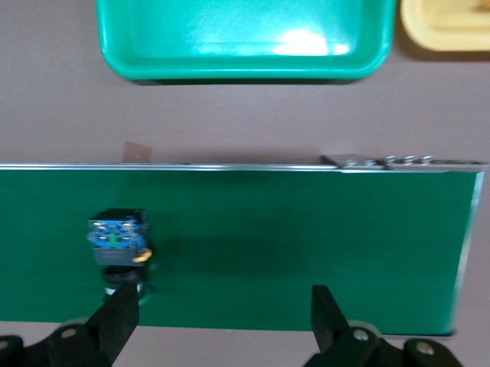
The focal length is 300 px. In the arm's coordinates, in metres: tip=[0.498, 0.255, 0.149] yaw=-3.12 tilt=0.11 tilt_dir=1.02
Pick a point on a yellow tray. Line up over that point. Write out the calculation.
Yellow tray: pixel (438, 24)
Going straight down, the gripper lands at: (239, 235)
Gap right in the picture ≈ 0.177 m
Gap up in the picture ≈ 0.175 m
Picture right, in the arm's axes = (cos(yaw), sin(yaw)) = (cos(-3.12), sin(-3.12)) = (-1.000, -0.022)
Picture up, in the arm's axes = (-sin(yaw), cos(yaw)) = (0.022, -1.000)
Move = gap right * picture right + gap up * picture up = 0.177 * (-1.000, -0.022) + 0.175 * (0.022, -1.000) = (-0.173, -0.179) m
Goal = tip + move = (0.498, 0.255) + (-0.173, -0.179) = (0.325, 0.076) m
Length of the move = sqrt((-0.173)^2 + (-0.179)^2) = 0.249 m
Lined up before the move (within 0.02 m)? 0.249 >= 0.02, so no
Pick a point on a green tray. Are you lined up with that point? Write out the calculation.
Green tray: pixel (151, 38)
Going straight down, the gripper lands at: (239, 235)
Gap right in the picture ≈ -0.084 m
Gap up in the picture ≈ 0.170 m
Picture right, in the arm's axes = (cos(yaw), sin(yaw)) = (cos(-3.12), sin(-3.12)) = (-1.000, -0.022)
Picture up, in the arm's axes = (-sin(yaw), cos(yaw)) = (0.022, -1.000)
Move = gap right * picture right + gap up * picture up = -0.084 * (-1.000, -0.022) + 0.170 * (0.022, -1.000) = (0.088, -0.168) m
Goal = tip + move = (0.498, 0.255) + (0.088, -0.168) = (0.586, 0.087) m
Length of the move = sqrt(0.088^2 + (-0.168)^2) = 0.190 m
Lined up (within 0.02 m)? 0.190 >= 0.02, so no
